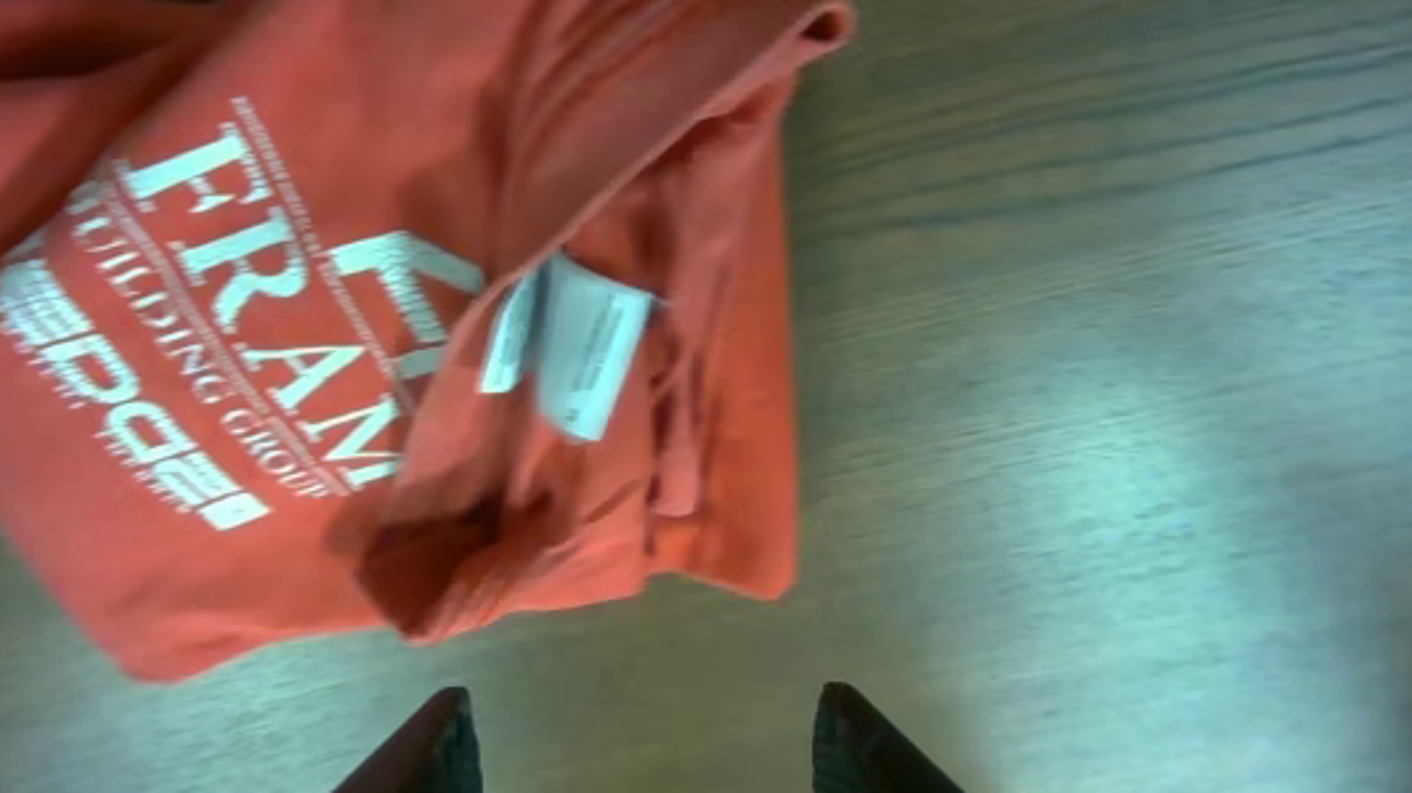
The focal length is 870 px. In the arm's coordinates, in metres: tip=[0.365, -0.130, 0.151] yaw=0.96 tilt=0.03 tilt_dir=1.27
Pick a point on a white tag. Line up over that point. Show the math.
White tag: at (593, 308)
Going straight down, the gripper lands at: (638, 362)
Offset right in the image: about -0.009 m
Offset up in the image: about 0.017 m
Image right, in the arm's axes = (cos(yaw), sin(yaw)) = (cos(0.96), sin(0.96)) = (0.574, 0.819)
Image up, in the arm's axes = (-sin(yaw), cos(yaw)) = (-0.819, 0.574)
Move = offset right * image right + offset up * image up = -0.009 * (0.574, 0.819) + 0.017 * (-0.819, 0.574) = (-0.019, 0.002) m
Target = tip + move = (0.365, -0.130) + (-0.019, 0.002) = (0.346, -0.128) m
Distance to move = sqrt((-0.019)^2 + 0.002^2) = 0.019 m
Lined up before moving (within 0.02 m)? 0.019 < 0.02, so yes
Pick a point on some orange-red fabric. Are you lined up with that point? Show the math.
Orange-red fabric: at (187, 216)
Going straight down, the gripper lands at: (638, 362)
Offset right in the image: about -0.090 m
Offset up in the image: about 0.035 m
Image right, in the arm's axes = (cos(yaw), sin(yaw)) = (cos(0.96), sin(0.96)) = (0.574, 0.819)
Image up, in the arm's axes = (-sin(yaw), cos(yaw)) = (-0.819, 0.574)
Move = offset right * image right + offset up * image up = -0.090 * (0.574, 0.819) + 0.035 * (-0.819, 0.574) = (-0.080, -0.054) m
Target = tip + move = (0.365, -0.130) + (-0.080, -0.054) = (0.285, -0.184) m
Distance to move = sqrt((-0.080)^2 + (-0.054)^2) = 0.097 m
Lined up (within 0.02 m)? 0.097 >= 0.02, so no
